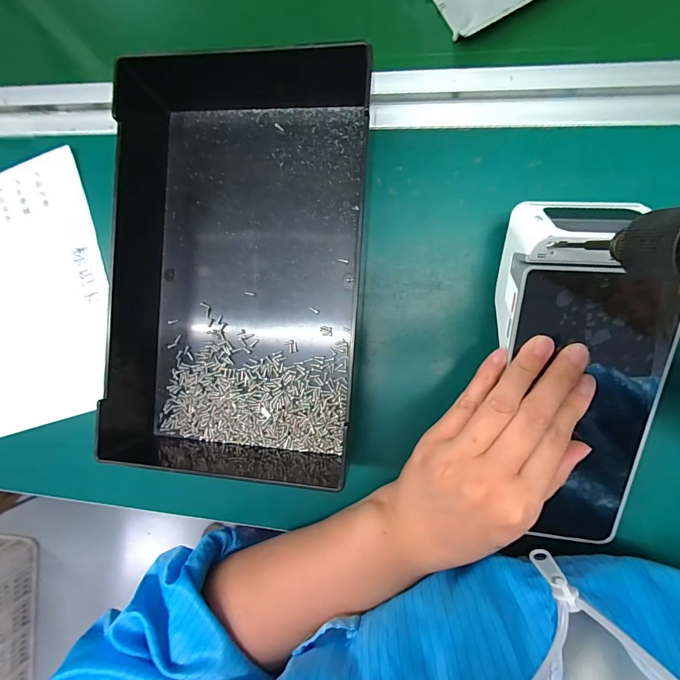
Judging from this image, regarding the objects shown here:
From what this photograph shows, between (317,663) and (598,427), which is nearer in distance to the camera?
(317,663)

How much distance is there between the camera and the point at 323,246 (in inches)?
9.92

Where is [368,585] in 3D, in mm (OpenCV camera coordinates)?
(17, 141, 204)

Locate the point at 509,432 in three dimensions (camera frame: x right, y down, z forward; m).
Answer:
(0.083, 0.045, 0.173)

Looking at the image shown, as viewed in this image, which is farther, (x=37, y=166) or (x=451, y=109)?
(x=37, y=166)

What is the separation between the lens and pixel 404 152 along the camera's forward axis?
25.1 centimetres

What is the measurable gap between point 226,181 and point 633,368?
0.284 meters

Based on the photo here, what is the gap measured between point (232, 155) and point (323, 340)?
15.3 cm

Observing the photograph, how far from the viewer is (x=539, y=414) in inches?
6.81

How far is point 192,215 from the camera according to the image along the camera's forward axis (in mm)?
265

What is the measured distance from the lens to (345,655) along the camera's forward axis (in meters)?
0.182

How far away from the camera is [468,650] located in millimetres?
163

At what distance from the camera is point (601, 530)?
0.218m

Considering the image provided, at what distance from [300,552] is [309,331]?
14.6 centimetres

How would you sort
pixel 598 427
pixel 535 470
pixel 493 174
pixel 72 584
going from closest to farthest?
pixel 535 470, pixel 598 427, pixel 493 174, pixel 72 584

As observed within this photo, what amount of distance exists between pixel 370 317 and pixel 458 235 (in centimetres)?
8.3

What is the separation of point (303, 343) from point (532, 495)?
0.162m

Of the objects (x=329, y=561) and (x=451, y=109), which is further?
(x=451, y=109)

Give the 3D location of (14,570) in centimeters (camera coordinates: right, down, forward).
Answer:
(-98.4, 69.7, 107.1)

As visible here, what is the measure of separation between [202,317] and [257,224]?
0.080 metres

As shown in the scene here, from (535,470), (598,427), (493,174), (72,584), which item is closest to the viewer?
(535,470)

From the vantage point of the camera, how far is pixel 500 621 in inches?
6.80

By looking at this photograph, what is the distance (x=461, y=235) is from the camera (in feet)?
0.807
